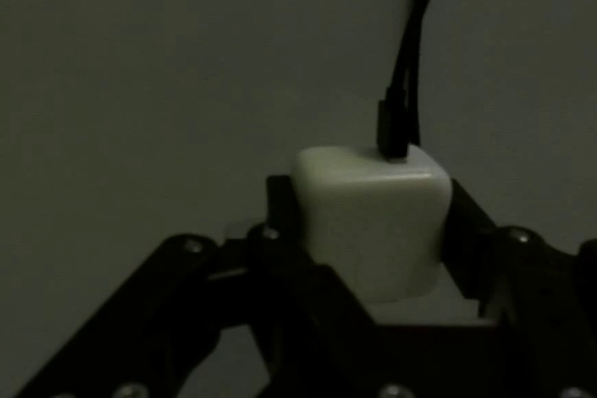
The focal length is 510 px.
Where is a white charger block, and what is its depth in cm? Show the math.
Pixel: (374, 200)
Opposite edges: (371, 148), (372, 302)
Apparent span = sqrt((372 - 371)**2 + (302 - 148)**2) = 154 px
True span ~ 4.8 cm
Distance from the camera = focal length * true span / apparent span = 510 * 4.8 / 154 = 15.9 cm
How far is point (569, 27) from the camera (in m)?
0.19
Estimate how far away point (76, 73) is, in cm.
17.7
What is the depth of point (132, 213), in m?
0.20
